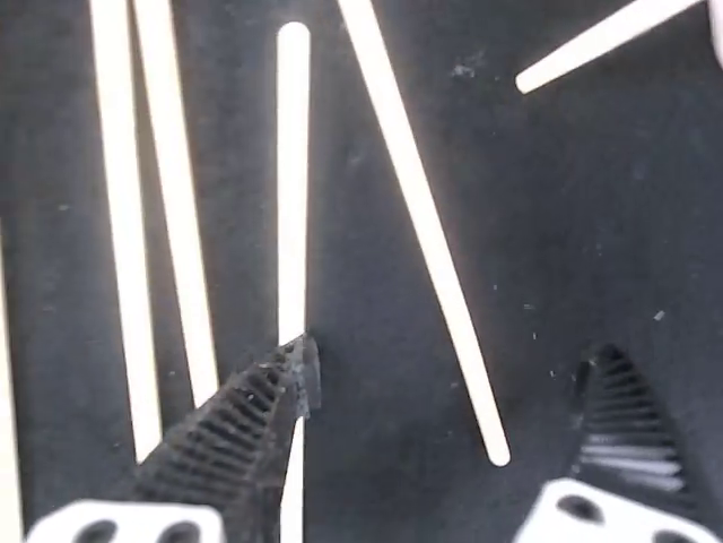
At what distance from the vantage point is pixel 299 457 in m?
0.147

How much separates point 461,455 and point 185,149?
117 millimetres

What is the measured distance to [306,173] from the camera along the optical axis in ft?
0.395

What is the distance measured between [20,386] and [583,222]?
0.149 m

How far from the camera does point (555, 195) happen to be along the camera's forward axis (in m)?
0.133

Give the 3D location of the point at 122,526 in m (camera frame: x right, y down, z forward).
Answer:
(-0.033, 0.037, 0.073)

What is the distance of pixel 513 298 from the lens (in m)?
0.141

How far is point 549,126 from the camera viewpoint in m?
0.126

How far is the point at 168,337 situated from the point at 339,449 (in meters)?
0.059

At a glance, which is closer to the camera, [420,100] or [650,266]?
[420,100]

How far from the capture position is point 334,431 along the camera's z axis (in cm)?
14.6

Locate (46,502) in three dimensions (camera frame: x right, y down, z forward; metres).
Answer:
(-0.083, 0.064, 0.138)

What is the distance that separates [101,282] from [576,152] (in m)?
0.121

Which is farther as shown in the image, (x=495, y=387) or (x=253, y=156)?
(x=495, y=387)

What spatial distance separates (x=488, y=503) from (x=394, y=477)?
0.114 ft

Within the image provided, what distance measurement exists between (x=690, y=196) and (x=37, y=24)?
162 mm

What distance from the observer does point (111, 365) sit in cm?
12.8

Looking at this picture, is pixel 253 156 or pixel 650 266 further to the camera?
pixel 650 266

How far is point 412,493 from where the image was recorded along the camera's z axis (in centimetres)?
15.9

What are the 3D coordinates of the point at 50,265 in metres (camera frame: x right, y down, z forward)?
(-0.070, 0.000, 0.118)

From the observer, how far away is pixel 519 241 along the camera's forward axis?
0.136 meters
